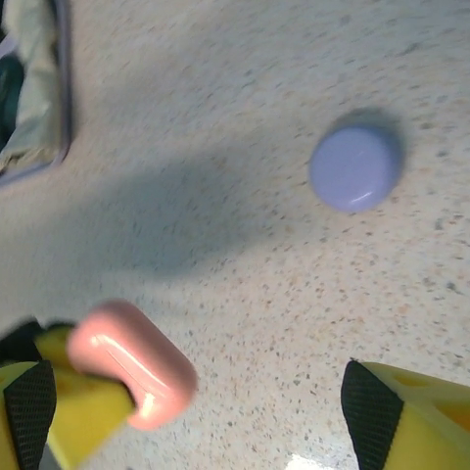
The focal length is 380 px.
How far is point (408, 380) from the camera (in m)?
0.077
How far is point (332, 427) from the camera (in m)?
0.233
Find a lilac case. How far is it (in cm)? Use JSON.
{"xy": [6, 48], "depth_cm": 59.1}
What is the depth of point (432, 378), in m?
0.077
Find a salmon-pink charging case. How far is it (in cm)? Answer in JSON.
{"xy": [117, 343], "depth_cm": 15.7}
